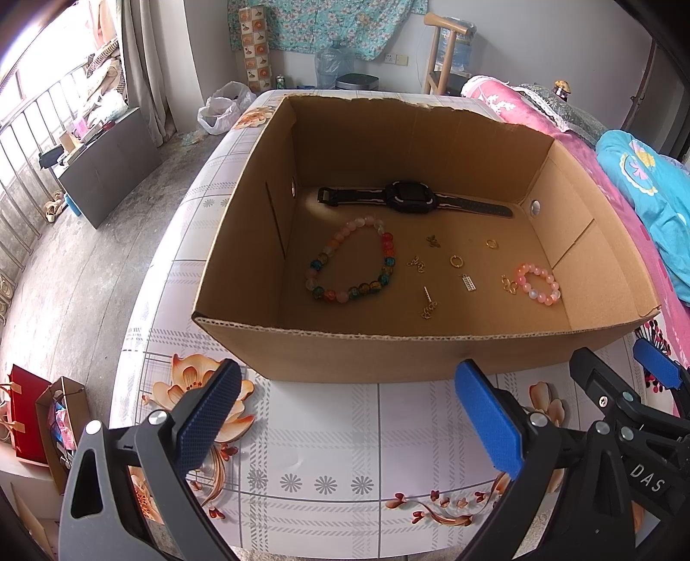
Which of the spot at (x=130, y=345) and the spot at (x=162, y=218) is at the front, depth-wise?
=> The spot at (x=130, y=345)
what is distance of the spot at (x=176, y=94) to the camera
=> 1063mm
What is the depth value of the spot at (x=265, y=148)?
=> 156mm
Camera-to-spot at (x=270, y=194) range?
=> 177mm
